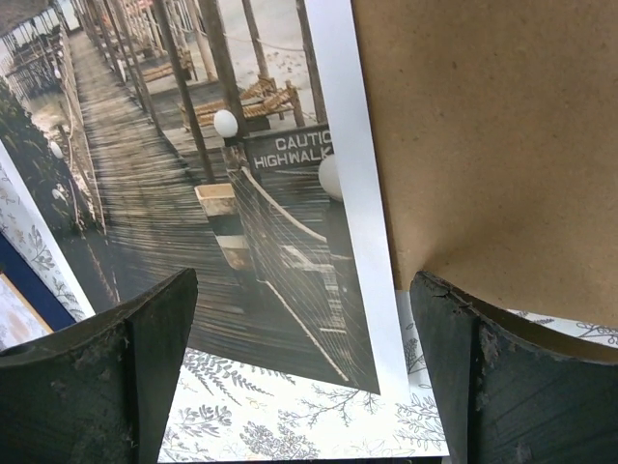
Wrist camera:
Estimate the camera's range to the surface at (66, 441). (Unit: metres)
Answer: 0.071 metres
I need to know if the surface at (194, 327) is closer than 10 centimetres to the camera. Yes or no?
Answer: no
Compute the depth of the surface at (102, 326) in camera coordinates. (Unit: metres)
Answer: 0.091 metres
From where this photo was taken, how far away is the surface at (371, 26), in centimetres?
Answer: 12.0 centimetres
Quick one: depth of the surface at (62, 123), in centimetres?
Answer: 22.3 centimetres
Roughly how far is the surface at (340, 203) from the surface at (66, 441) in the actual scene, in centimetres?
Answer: 11.6 centimetres
